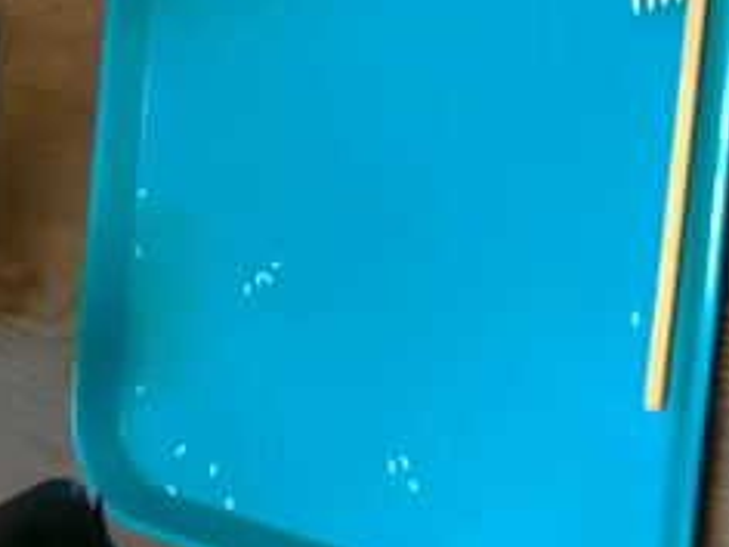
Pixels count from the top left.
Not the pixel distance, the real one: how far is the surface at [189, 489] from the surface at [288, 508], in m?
0.057
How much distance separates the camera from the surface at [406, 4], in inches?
15.4
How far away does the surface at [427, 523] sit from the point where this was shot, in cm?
39.3
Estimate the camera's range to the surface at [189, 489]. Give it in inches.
18.7
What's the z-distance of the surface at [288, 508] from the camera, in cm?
43.8
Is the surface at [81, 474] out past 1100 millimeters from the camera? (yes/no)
no
